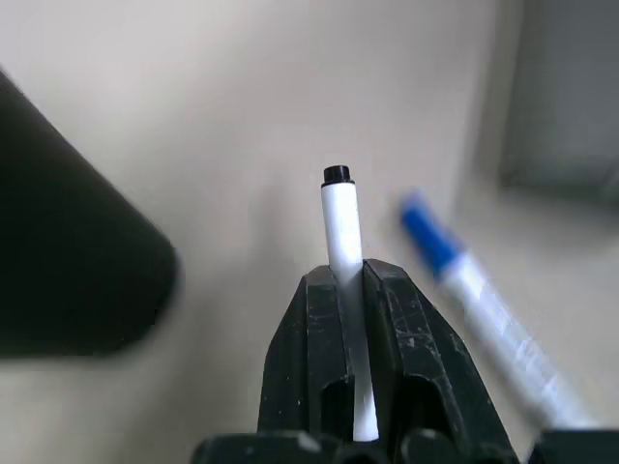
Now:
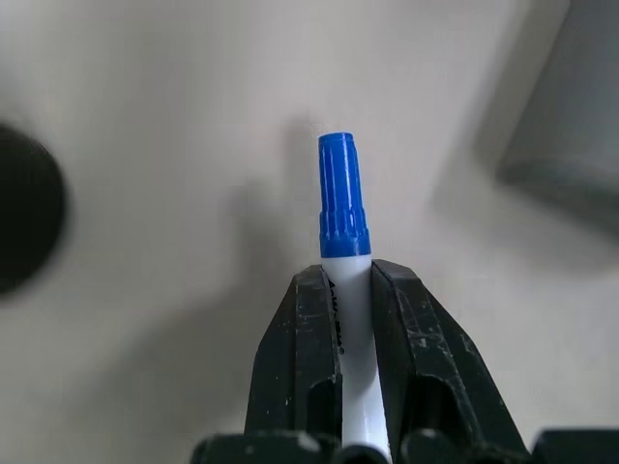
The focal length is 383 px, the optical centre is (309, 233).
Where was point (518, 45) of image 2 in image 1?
[504, 62]
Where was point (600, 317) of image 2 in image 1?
out of view
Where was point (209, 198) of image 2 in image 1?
[288, 218]
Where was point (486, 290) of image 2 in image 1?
[536, 248]
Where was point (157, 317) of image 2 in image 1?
[261, 321]
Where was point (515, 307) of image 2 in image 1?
[566, 258]
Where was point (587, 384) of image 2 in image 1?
out of view
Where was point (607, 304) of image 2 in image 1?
out of view
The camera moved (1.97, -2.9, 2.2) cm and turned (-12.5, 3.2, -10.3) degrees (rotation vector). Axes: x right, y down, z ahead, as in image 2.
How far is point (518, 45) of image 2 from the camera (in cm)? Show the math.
Same point in image 1: (504, 62)
Lens distortion: small
Without the rotation = (504, 62) rotated by (12.5, -3.2, 10.3) degrees = (537, -1)
Shift in y = -1 - 45 = -46 px
Pixels from centre = -1 - 233 = -234 px
Depth = (focal length * move down - pixels from centre * move ahead) / shift = (383 * (-2.9) - (-234) * 2.2) / (-46) = (-1110.7 - (-514.8)) / (-46) = -595.9 / (-46) = 13.0 cm
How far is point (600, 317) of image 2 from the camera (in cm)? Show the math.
Same point in image 1: out of view, so can't triangulate
Depth by eye: about 11.9 cm
